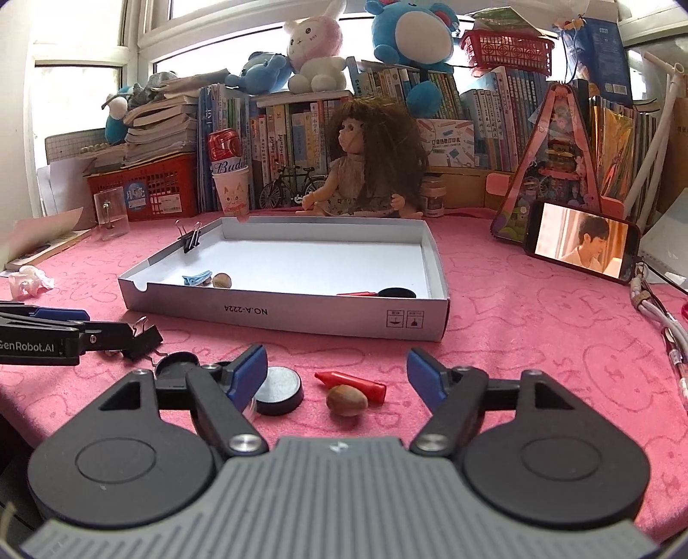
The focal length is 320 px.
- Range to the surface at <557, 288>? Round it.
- 11 inches
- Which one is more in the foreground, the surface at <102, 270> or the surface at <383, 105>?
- The surface at <102, 270>
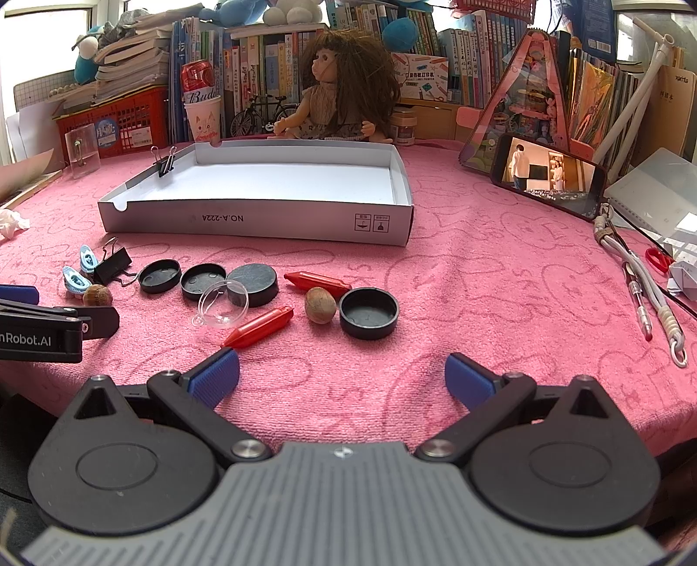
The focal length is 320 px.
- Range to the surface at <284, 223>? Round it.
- 10 inches
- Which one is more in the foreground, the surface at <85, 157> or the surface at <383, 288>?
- The surface at <383, 288>
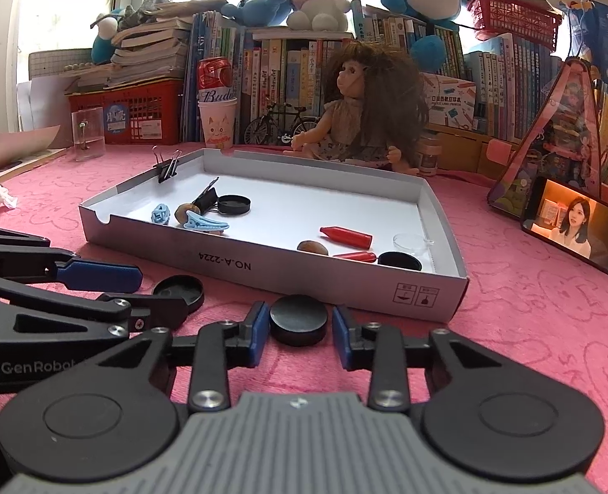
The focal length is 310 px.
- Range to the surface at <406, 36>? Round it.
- 20 inches
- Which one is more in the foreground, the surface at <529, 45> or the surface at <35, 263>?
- The surface at <35, 263>
